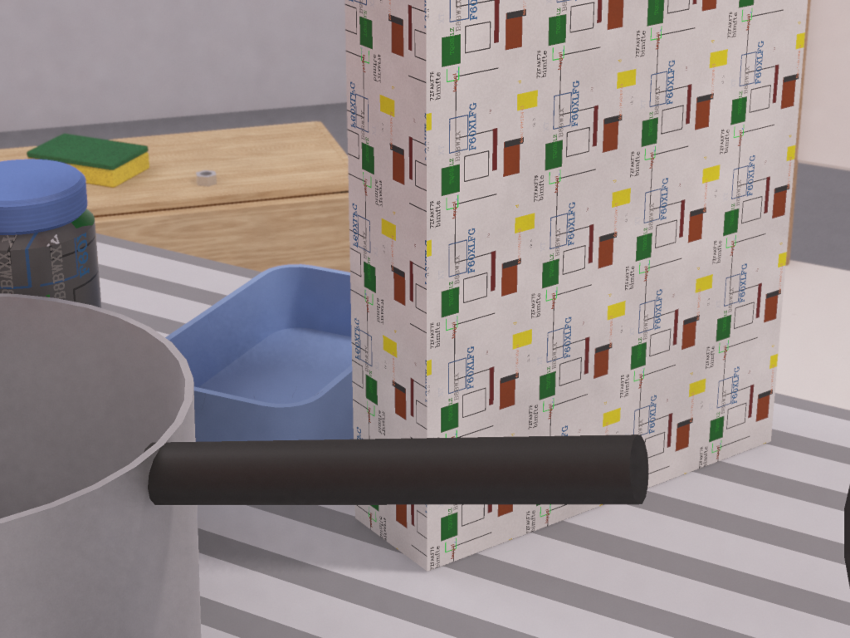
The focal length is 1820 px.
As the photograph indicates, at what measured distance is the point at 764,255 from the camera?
822mm

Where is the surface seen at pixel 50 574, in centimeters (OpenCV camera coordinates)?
(-12.2, 8.3, 59.2)

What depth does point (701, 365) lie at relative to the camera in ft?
2.697

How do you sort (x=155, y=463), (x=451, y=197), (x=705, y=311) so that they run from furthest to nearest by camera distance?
(x=705, y=311) → (x=451, y=197) → (x=155, y=463)

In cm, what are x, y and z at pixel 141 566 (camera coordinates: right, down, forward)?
(-9.7, 8.5, 62.4)

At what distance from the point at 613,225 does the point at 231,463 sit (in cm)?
22.8

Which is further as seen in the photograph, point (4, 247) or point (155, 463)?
point (4, 247)

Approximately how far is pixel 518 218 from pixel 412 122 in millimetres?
65

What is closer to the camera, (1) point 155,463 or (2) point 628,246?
(1) point 155,463

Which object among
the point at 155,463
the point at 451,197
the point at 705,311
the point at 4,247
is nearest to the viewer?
the point at 155,463

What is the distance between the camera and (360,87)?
2.351ft

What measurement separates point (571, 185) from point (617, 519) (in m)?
0.159

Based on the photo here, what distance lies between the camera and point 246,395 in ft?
2.989

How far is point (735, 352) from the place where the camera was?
833 millimetres

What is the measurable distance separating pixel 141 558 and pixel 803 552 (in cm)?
30.2

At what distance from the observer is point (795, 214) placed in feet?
11.722

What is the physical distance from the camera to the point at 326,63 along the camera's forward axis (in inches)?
165.95

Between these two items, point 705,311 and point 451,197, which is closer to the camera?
point 451,197

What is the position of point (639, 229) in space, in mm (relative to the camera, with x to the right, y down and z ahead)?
(91, -38, 770)

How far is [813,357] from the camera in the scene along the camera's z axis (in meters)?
1.876

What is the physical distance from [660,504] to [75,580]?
1.012ft

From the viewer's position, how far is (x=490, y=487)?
1.875 feet

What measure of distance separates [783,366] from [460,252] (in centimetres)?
119.5
